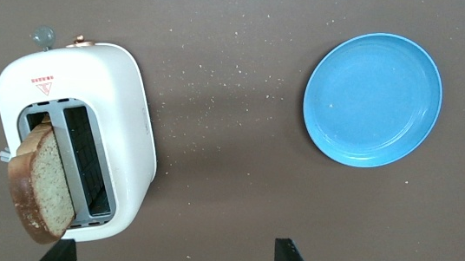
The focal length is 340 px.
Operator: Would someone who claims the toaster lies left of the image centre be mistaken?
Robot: No
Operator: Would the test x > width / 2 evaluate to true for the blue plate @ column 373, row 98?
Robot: Yes
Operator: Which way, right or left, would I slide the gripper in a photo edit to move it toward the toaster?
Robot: Left
